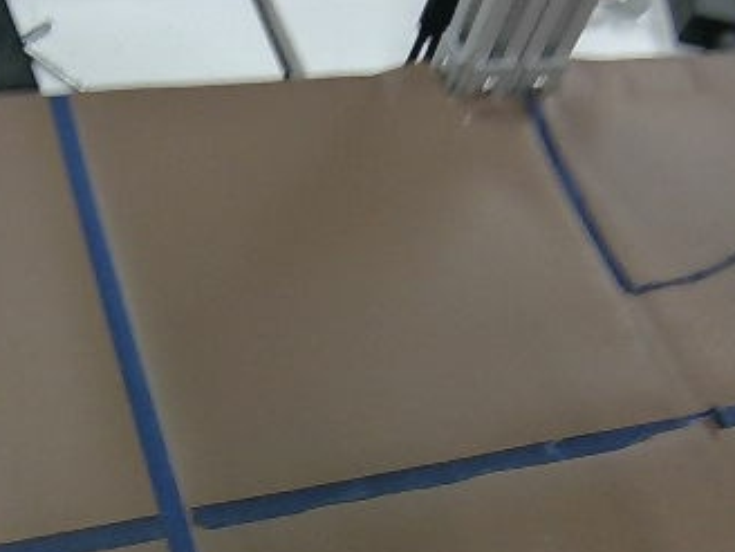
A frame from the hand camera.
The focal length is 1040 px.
Please tell me the depth of the point at (440, 369) as seen from the camera.
A: 0.072 meters
B: 0.230 meters
C: 0.128 meters
D: 0.411 meters
D

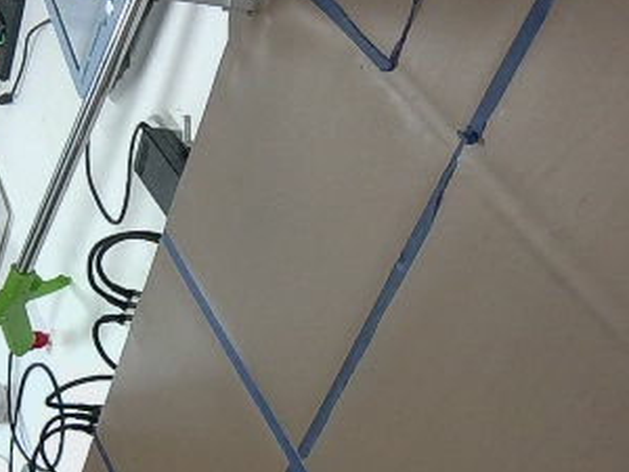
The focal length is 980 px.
Please tell me the depth of the point at (164, 28) as seen from the camera.
A: 0.599 meters
B: 0.921 meters
C: 0.389 meters
D: 0.253 meters
B

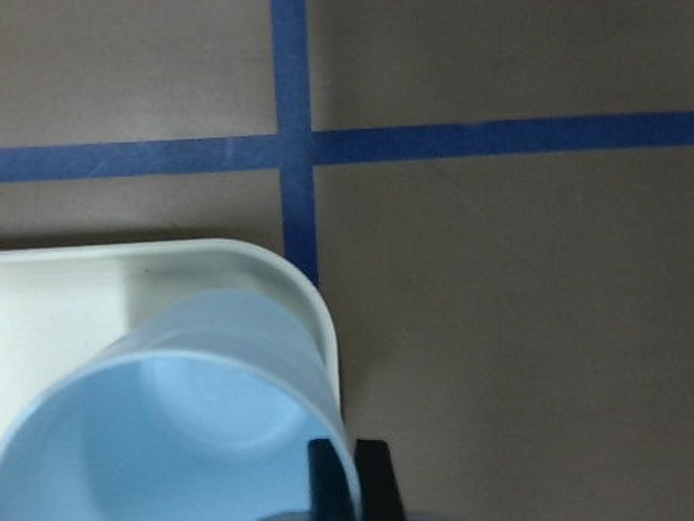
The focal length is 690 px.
Please tell me the depth of the point at (311, 470) as seen from the camera.
A: 0.252 meters
B: 0.437 meters
C: 0.146 meters
D: 0.757 meters
C

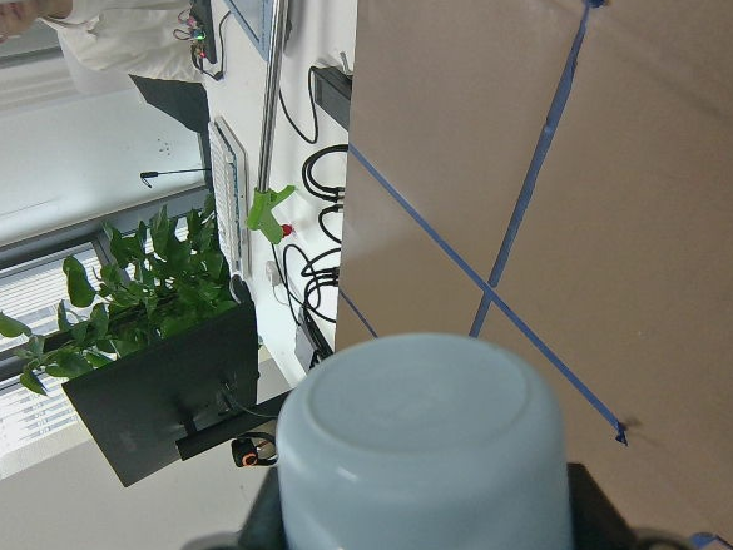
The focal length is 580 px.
Please tell me the depth of the point at (608, 266) as seen from the camera.
A: 0.636 meters
B: 1.050 meters
C: 0.385 meters
C

